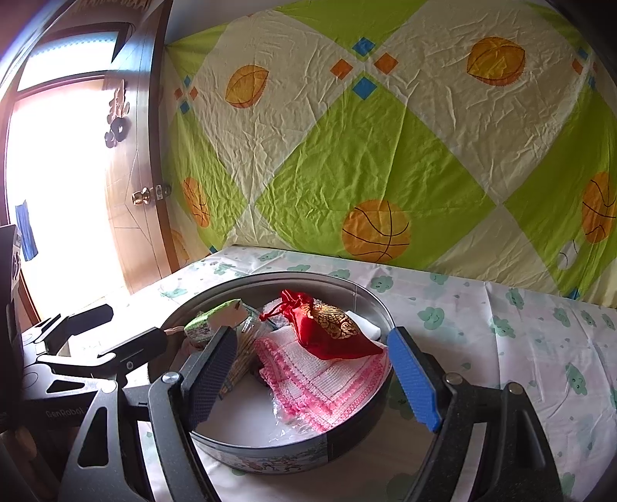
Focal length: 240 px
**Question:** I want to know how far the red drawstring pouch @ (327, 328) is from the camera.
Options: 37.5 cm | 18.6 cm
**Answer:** 18.6 cm

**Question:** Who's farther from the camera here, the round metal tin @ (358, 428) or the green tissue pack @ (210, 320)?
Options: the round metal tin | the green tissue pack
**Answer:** the green tissue pack

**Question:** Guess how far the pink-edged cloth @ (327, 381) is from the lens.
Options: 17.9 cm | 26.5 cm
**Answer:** 17.9 cm

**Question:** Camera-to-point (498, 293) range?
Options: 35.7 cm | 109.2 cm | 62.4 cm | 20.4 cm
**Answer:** 35.7 cm

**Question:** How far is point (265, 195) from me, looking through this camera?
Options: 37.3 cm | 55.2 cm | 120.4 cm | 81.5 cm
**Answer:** 55.2 cm

